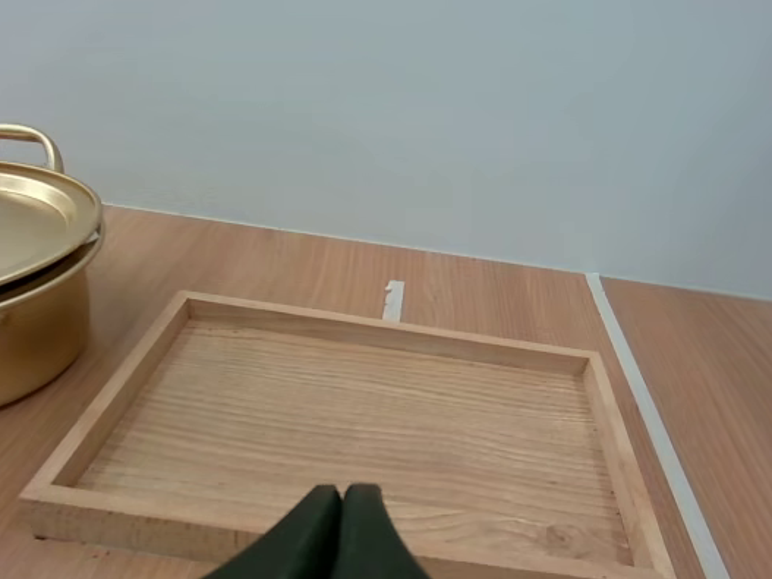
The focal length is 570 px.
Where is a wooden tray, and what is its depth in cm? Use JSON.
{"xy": [245, 405], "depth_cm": 29.5}
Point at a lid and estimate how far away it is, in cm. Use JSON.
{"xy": [10, 217], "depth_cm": 28.8}
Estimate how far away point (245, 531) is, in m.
0.219
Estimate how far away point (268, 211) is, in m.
0.470
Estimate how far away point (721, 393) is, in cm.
37.2
